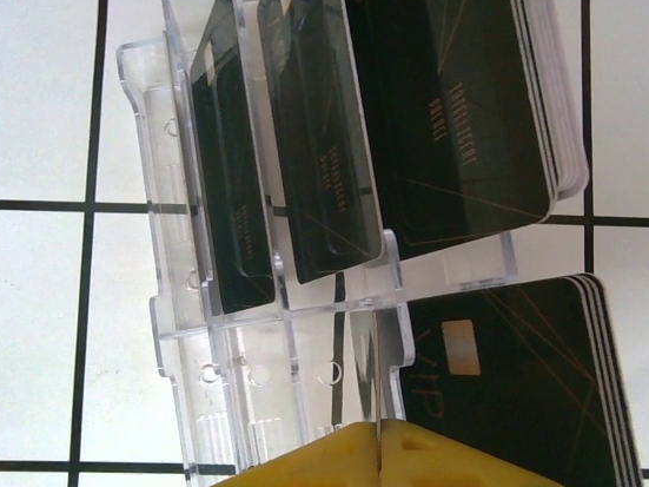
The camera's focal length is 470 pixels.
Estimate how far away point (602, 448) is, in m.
0.073
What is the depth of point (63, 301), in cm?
18.0
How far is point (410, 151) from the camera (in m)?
0.093
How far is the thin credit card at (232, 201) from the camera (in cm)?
13.5
